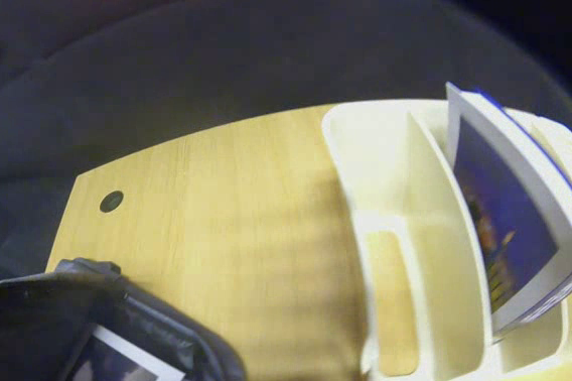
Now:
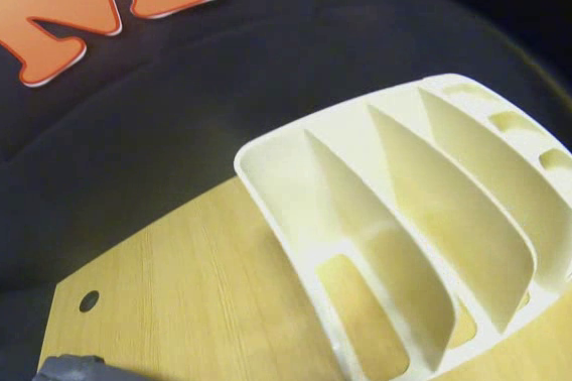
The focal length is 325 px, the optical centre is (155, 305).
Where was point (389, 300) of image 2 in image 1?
[421, 297]
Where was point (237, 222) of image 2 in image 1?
[288, 157]
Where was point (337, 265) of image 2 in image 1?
[385, 242]
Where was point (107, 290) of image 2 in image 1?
[133, 193]
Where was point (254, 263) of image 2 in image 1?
[299, 207]
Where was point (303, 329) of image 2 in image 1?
[333, 293]
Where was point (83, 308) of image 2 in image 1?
[104, 208]
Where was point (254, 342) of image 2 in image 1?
[281, 291]
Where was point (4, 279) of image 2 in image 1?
[22, 171]
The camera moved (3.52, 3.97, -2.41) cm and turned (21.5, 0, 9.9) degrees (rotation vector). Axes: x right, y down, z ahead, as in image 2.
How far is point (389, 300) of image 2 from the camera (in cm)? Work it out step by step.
Match in image 1: (421, 297)
Lens distortion: too large to triangulate
Depth ≈ 26.5 cm
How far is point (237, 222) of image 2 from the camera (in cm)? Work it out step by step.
Match in image 1: (288, 157)
Lens distortion: too large to triangulate
Depth ≈ 50.9 cm
